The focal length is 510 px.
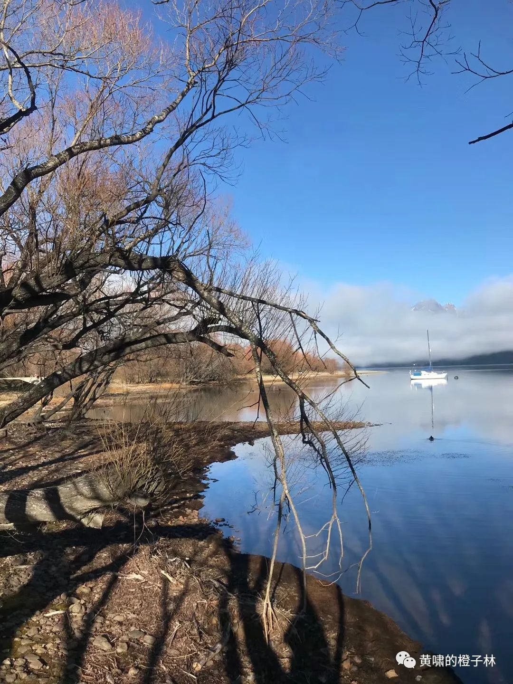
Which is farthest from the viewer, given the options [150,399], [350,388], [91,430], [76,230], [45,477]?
[350,388]

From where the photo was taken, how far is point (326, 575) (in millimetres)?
6688

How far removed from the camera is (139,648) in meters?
4.02

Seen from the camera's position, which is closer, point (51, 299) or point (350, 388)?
point (51, 299)

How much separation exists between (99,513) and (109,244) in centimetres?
343

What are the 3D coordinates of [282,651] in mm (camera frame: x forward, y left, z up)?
(4477, -230, -2700)

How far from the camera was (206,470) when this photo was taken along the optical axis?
14117 mm

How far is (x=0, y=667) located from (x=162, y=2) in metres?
5.35

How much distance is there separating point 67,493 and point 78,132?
173 inches

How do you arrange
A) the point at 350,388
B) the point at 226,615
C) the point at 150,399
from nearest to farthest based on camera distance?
the point at 226,615 < the point at 150,399 < the point at 350,388

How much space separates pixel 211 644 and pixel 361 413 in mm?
23689

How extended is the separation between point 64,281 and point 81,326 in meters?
5.92

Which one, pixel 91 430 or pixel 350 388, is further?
pixel 350 388

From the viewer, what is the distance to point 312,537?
833 centimetres

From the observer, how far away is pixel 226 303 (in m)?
7.48

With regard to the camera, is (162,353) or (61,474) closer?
(61,474)

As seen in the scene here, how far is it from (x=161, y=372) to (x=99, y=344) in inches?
111

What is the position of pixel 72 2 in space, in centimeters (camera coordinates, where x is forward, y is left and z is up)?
(547, 196, 362)

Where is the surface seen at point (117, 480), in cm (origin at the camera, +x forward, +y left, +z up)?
(750, 203, -203)

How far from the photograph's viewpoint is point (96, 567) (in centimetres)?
539

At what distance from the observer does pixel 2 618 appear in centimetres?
401

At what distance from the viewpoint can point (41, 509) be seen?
16.8 feet

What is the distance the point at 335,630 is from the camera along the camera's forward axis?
5160 mm
